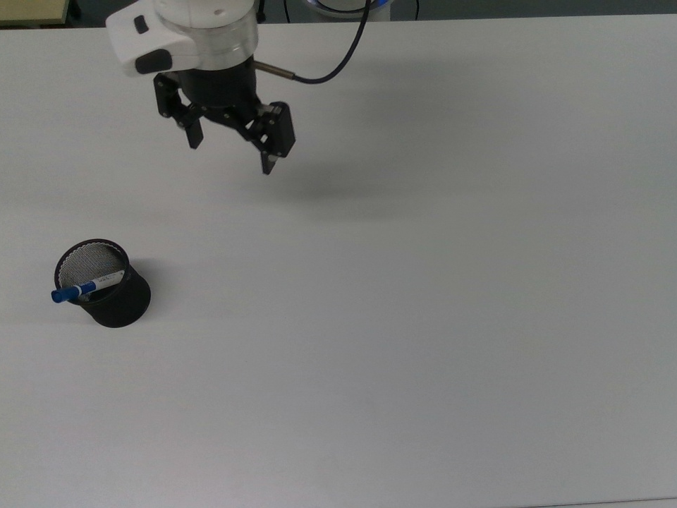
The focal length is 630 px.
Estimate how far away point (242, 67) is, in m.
0.596
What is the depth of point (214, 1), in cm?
51.8
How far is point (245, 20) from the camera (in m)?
0.550
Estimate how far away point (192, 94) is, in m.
0.614
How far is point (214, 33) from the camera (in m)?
0.539
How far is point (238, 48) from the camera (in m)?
0.565
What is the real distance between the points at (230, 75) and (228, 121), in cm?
7.3
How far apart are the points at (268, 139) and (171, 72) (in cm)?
11.9
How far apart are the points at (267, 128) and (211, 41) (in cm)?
15.2
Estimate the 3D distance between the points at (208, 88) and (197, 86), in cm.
1.2
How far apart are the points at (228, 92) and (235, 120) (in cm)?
4.9
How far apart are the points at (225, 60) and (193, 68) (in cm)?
3.9
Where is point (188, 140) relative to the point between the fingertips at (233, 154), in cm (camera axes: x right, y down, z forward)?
-4.7, -1.5, -1.4
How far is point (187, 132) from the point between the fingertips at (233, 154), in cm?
5.6
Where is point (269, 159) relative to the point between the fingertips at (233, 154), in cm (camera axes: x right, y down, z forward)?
4.9, 0.9, -2.9
